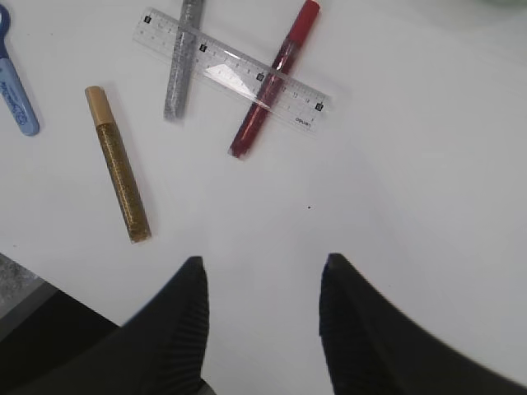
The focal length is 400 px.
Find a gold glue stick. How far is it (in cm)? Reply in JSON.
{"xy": [112, 146], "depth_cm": 32.3}
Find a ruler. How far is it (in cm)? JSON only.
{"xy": [300, 104], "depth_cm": 30.1}
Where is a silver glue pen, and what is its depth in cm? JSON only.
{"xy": [182, 67], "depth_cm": 31.3}
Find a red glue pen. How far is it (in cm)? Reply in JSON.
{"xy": [248, 133], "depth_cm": 30.8}
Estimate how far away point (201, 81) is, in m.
0.326
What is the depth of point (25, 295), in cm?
68.7
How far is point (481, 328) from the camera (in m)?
0.296
